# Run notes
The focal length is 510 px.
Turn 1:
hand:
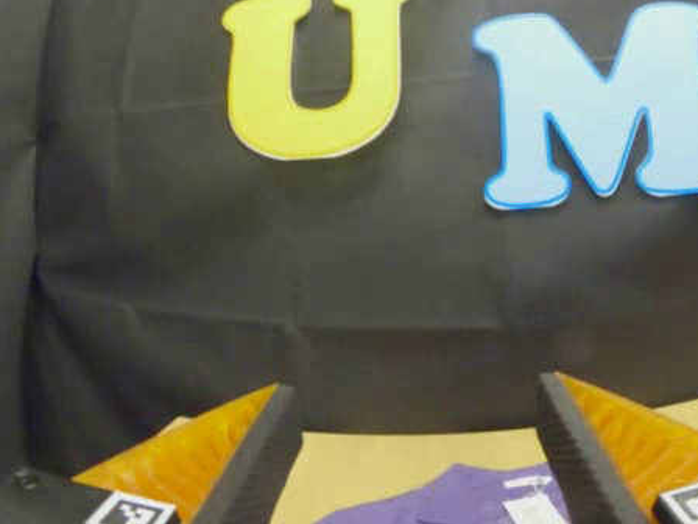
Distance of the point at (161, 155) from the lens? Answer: It's about 93.1 cm away.
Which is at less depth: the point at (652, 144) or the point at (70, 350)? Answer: Pretty sure it's the point at (652, 144).
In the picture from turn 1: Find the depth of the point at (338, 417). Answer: Close to 82.8 cm.
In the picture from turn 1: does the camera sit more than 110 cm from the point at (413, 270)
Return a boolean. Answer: false
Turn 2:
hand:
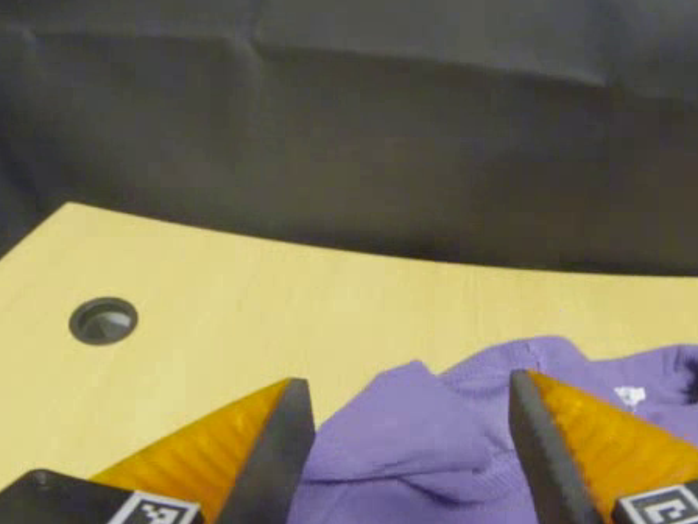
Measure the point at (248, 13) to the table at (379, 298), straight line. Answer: I'd say 32.5 cm.
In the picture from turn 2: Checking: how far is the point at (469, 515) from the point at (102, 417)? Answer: Straight line: 24.0 cm.
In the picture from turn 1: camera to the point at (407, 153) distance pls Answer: 76.5 cm.
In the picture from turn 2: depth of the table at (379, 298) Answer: It's 41.8 cm away.
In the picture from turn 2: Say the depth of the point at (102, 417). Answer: Its depth is about 30.0 cm.
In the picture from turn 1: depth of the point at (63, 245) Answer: Roughly 102.5 cm from the viewpoint.
